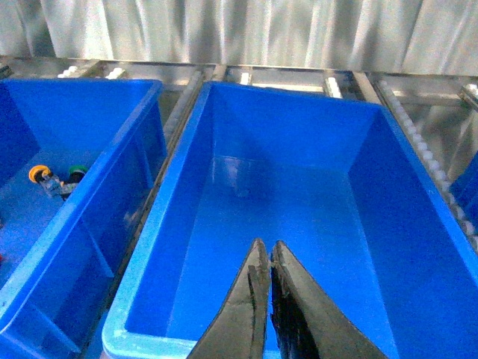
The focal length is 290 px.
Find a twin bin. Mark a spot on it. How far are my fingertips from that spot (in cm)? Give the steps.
Where the fingertips would meet: at (269, 245), depth ≈ 10.2 cm
Twin bin: at (317, 173), depth ≈ 67.0 cm
Ahead = object depth − fingertip depth = 67.0 − 10.2 = 56.8 cm
Right of the fingertips ≈ 16.0 cm
Down from the fingertips ≈ -4.4 cm
Distance = √(ahead² + right² + down²) = √(56.8² + 16.0² + (-4.4)²) = 59.2 cm
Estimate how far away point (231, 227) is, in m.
0.53
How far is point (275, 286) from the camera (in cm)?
8.4
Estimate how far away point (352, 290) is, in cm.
45.8
